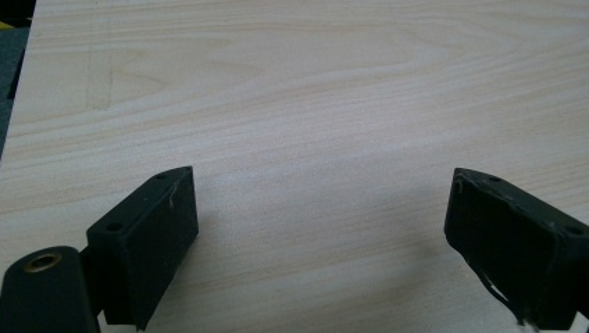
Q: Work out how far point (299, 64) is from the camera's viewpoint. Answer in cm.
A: approximately 14.0 cm
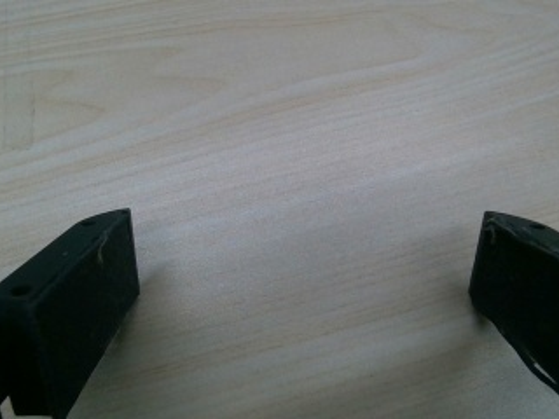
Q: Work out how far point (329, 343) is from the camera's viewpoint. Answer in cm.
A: approximately 9.2 cm
